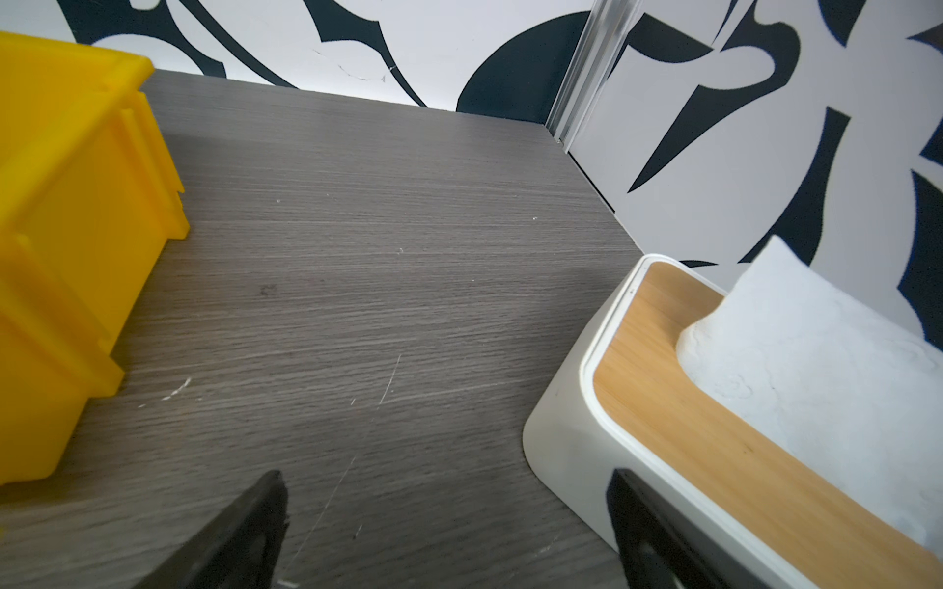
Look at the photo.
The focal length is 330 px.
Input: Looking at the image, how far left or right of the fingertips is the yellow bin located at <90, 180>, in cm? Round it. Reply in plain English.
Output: 14 centimetres to the left, roughly.
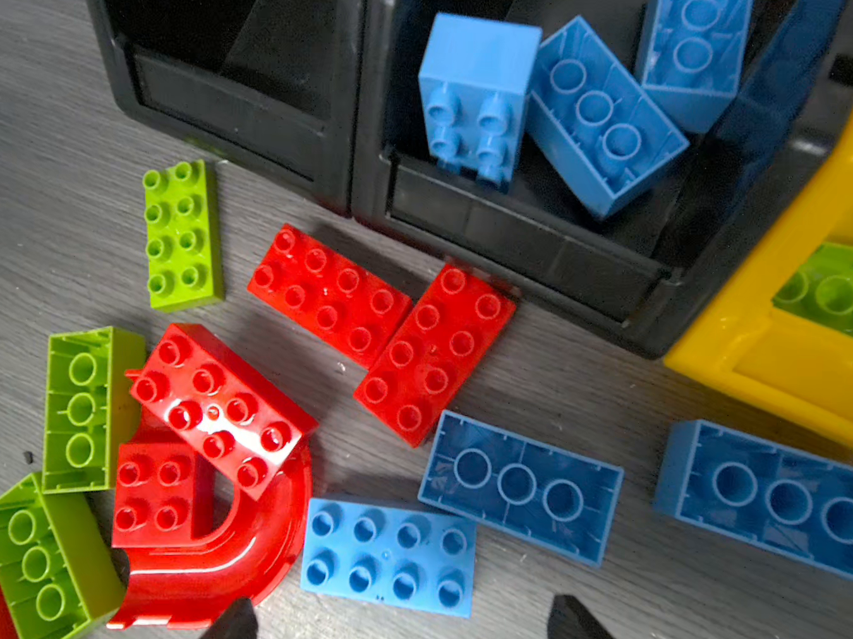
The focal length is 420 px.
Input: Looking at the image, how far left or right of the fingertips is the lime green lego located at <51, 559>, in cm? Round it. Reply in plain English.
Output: 15 centimetres to the left, roughly.
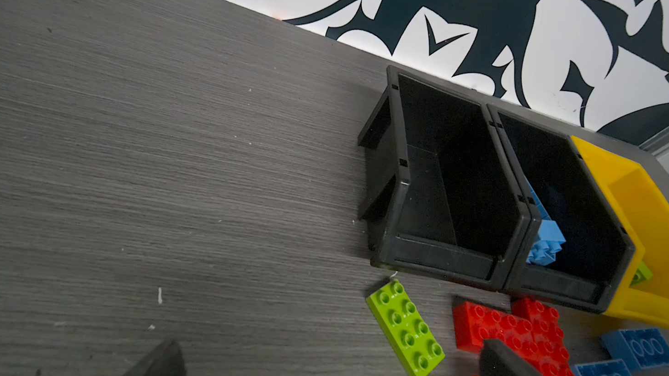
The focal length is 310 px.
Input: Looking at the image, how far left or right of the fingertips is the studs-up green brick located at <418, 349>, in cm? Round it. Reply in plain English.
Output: 7 centimetres to the right, roughly.
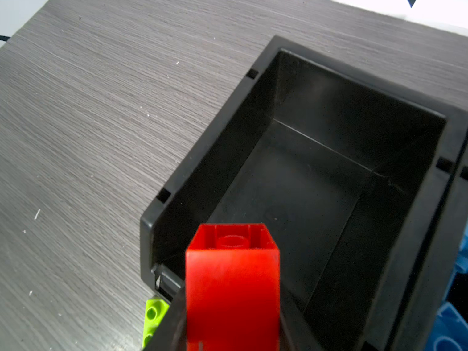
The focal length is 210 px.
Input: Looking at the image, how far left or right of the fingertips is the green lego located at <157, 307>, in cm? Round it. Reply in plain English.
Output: 6 centimetres to the left, roughly.
